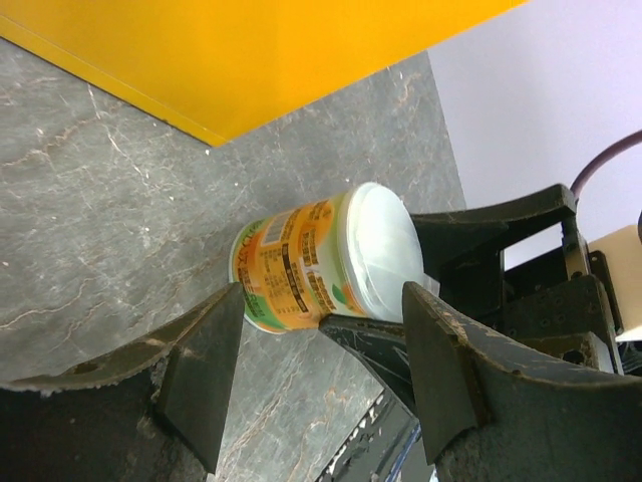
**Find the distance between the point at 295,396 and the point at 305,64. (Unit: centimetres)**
19.5 cm

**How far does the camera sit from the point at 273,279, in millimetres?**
203 mm

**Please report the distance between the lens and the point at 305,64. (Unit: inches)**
6.6 in

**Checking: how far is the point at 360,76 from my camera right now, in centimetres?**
17.5 cm

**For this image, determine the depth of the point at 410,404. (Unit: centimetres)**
21.0 cm

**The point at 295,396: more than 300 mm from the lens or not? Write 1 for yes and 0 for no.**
0

